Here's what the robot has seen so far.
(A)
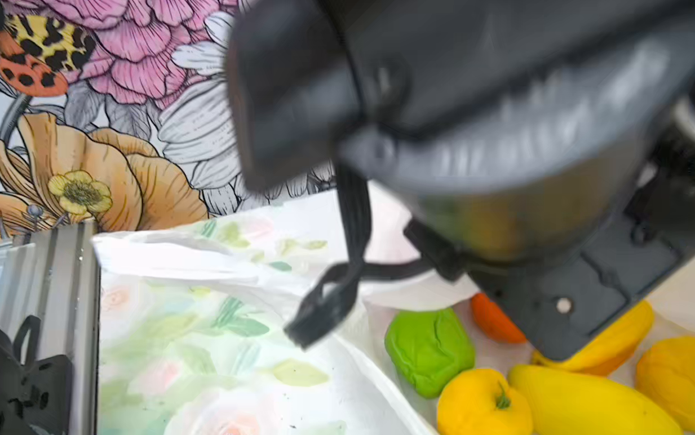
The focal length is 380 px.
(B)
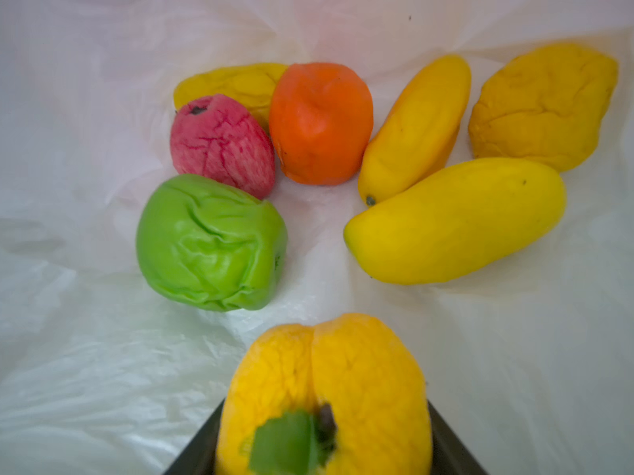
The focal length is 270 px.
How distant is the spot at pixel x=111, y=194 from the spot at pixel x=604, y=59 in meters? 0.343
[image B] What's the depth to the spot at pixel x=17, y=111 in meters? 0.316
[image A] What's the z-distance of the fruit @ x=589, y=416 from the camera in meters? 0.256
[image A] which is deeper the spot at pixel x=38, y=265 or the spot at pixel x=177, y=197 spot at pixel x=177, y=197
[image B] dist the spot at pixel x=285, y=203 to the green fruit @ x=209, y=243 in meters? 0.089
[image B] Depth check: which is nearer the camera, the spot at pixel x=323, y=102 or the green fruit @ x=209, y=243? green fruit @ x=209, y=243
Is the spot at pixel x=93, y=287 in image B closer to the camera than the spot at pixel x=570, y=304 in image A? No.
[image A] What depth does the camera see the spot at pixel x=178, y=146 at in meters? 0.504
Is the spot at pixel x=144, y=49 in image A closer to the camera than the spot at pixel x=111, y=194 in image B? No.
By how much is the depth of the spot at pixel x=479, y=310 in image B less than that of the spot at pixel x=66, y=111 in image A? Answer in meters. 0.293
